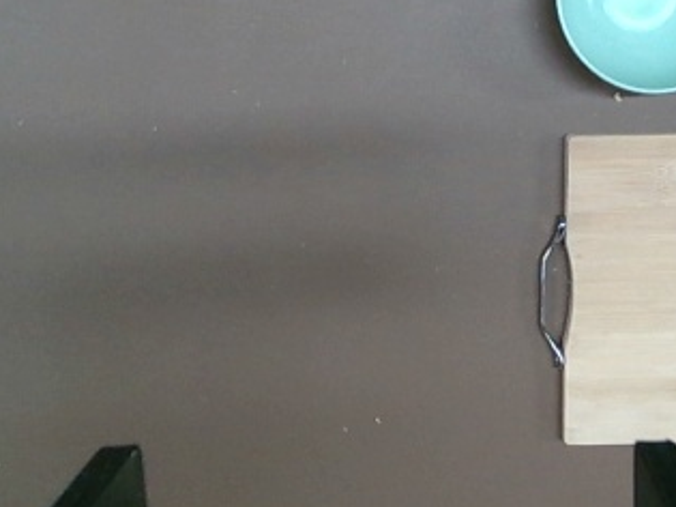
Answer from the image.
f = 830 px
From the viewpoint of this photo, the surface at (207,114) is 0.612 metres away.
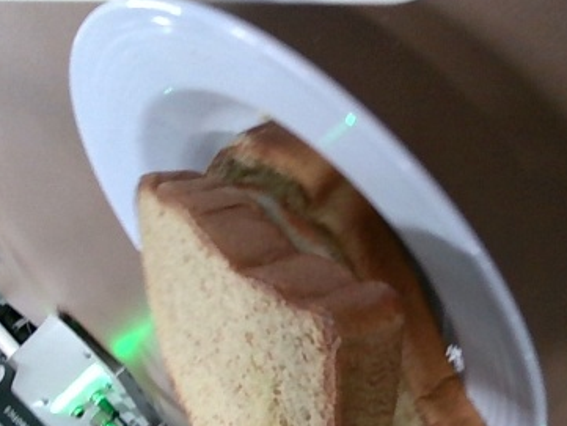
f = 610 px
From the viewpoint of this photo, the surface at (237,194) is 0.186 metres away.
